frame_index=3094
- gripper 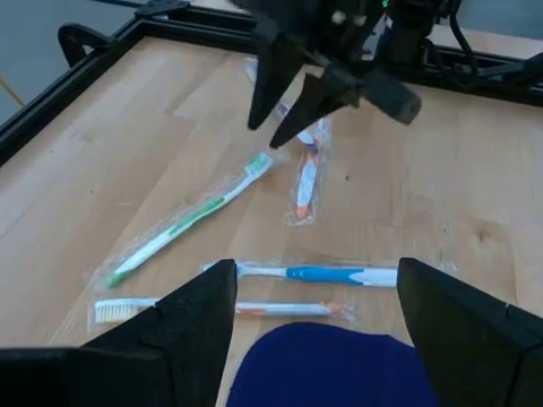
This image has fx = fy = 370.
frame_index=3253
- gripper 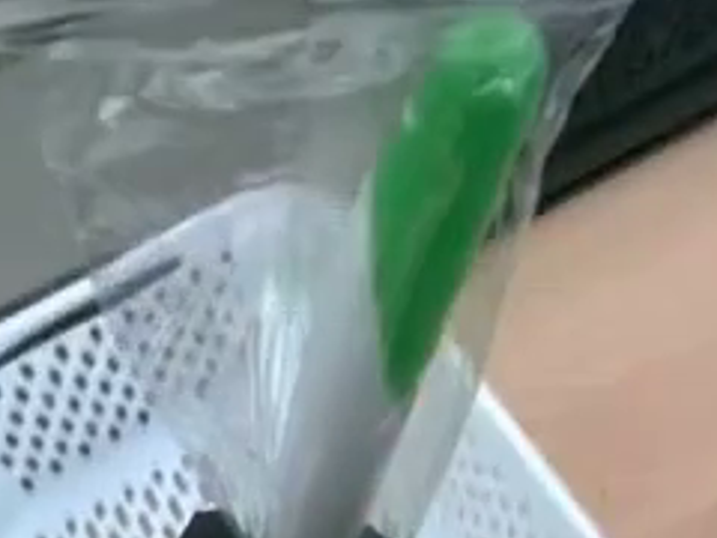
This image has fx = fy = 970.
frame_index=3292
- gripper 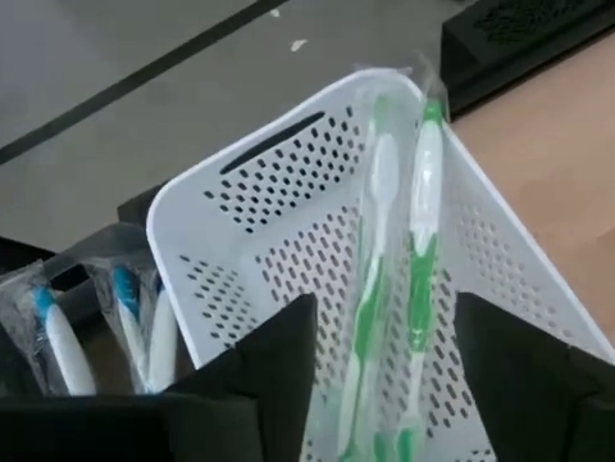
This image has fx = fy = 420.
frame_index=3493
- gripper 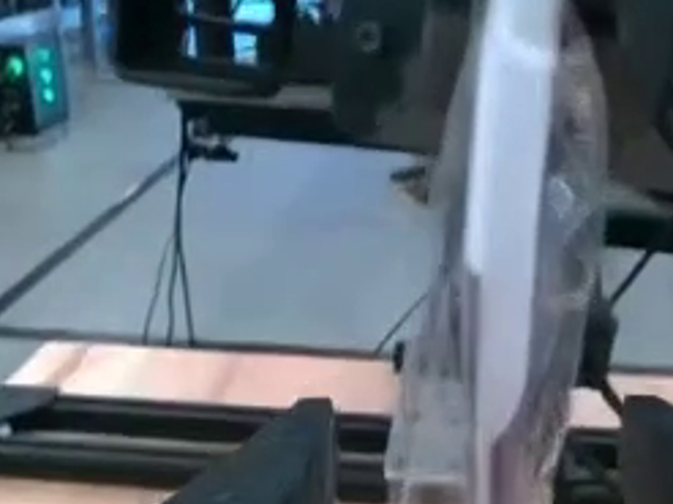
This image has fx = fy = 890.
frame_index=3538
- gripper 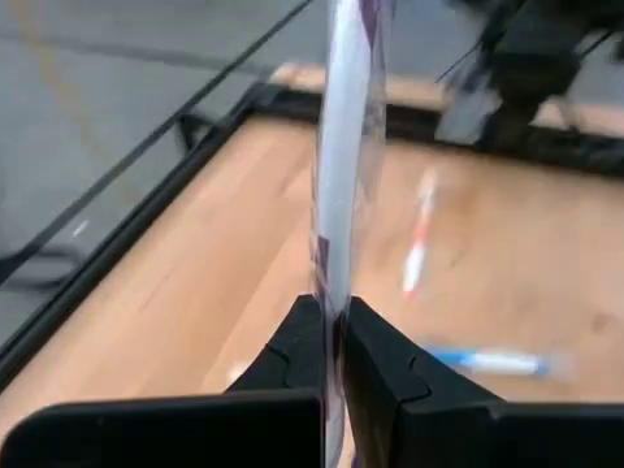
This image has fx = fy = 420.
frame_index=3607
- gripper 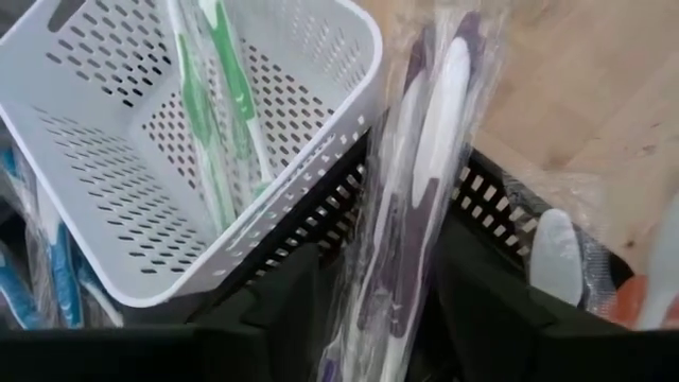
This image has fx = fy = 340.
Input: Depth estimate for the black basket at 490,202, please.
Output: 15 centimetres
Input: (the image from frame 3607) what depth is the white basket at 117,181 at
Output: 20 centimetres
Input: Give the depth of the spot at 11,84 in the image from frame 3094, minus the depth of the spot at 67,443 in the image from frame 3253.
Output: 165 centimetres
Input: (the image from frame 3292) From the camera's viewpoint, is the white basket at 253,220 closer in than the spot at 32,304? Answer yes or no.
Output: no
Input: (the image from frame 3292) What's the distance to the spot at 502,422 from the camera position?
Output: 8 centimetres
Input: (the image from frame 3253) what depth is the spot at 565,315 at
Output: 34 centimetres
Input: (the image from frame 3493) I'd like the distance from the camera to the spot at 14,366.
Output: 249 centimetres
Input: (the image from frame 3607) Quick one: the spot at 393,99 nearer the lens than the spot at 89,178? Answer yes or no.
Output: yes
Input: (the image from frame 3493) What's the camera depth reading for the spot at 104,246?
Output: 333 centimetres
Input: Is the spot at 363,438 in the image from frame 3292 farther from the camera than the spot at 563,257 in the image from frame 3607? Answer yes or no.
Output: yes
